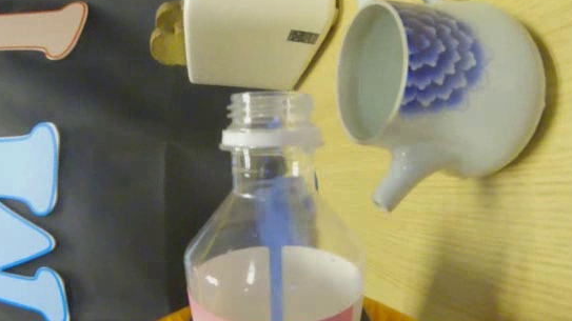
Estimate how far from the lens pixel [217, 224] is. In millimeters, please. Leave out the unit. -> 97
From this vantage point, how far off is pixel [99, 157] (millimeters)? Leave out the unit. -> 478
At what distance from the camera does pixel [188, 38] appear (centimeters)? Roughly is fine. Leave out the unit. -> 35
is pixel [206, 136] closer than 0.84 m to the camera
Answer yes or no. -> yes
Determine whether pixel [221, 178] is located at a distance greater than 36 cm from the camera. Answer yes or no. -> yes
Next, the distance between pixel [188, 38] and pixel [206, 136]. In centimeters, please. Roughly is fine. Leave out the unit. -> 22
